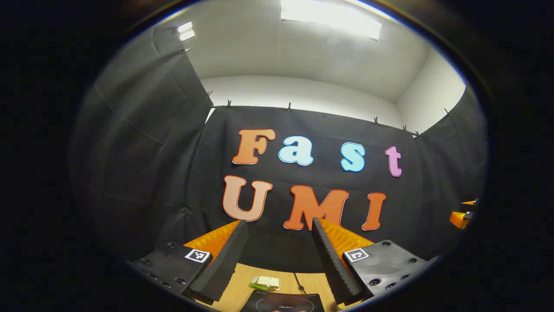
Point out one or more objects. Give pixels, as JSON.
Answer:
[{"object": "dark induction cooktop", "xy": [283, 302]}]

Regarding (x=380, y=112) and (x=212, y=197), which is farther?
(x=380, y=112)

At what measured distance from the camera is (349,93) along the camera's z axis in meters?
1.830

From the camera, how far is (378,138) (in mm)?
856

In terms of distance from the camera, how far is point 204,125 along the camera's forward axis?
1.020 meters

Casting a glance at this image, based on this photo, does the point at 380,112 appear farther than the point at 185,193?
Yes

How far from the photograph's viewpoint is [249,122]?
3.372 feet

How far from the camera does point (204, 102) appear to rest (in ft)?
3.313

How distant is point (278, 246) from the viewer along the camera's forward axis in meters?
0.653

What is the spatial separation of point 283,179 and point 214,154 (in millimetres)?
517

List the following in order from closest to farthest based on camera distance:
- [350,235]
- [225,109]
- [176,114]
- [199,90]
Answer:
[350,235] → [176,114] → [199,90] → [225,109]

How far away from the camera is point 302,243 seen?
64.9 centimetres

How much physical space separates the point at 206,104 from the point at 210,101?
88mm

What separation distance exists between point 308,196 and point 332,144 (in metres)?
0.410

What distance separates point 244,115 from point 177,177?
0.742 meters

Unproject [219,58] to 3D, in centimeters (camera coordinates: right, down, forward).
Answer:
(-95.9, -185.3, 158.0)

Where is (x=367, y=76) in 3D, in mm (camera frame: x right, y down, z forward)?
(1526, -1539, 1560)

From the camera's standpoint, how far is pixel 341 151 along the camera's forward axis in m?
0.829
